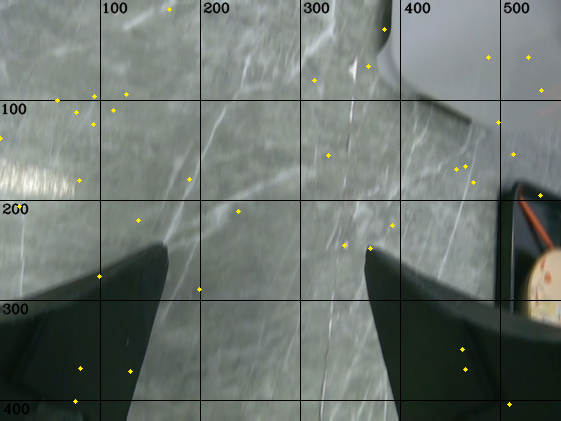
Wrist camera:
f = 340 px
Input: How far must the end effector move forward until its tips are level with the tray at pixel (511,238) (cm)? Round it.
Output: 17 cm
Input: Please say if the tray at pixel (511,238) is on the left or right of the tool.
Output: right
